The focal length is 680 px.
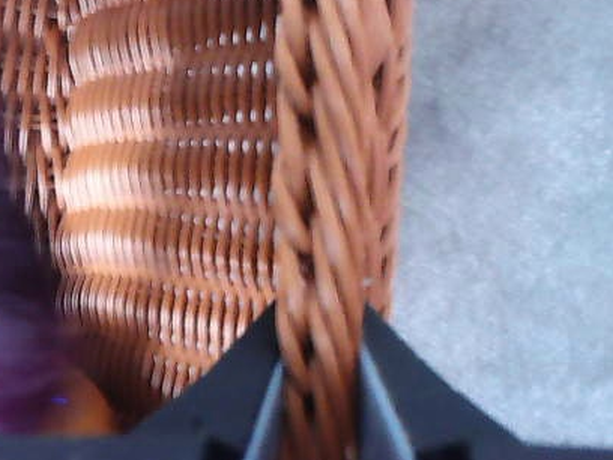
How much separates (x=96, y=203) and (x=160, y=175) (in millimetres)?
34

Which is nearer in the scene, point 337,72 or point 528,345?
point 337,72

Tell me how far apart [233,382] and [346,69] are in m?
0.048

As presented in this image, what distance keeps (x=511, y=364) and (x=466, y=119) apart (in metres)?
0.092

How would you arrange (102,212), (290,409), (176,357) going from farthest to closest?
(102,212) → (176,357) → (290,409)

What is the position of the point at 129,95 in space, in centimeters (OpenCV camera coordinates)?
(-6.0, -4.6, 23.0)

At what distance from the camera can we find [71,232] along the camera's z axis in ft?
0.806

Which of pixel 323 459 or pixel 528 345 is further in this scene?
pixel 528 345

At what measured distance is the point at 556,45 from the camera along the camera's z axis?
0.777 feet

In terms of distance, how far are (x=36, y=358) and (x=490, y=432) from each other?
0.563ft

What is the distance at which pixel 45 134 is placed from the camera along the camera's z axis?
9.93 inches

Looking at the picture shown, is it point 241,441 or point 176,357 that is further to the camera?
point 176,357

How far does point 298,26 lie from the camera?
0.331 feet

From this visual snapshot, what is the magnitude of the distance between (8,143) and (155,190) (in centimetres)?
6.8

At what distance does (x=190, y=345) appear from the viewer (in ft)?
0.657

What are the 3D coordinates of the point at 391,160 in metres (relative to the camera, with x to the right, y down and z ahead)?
(0.018, -0.014, 0.138)

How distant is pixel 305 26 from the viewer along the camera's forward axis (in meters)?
0.101

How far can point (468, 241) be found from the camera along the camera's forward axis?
0.254m

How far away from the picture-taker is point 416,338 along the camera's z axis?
26.5 centimetres

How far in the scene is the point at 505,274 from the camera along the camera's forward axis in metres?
0.247

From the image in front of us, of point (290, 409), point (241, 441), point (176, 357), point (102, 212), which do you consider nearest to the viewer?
point (241, 441)

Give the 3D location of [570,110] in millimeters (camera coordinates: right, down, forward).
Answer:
(93, -42, 234)

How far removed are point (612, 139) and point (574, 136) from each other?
0.012 metres
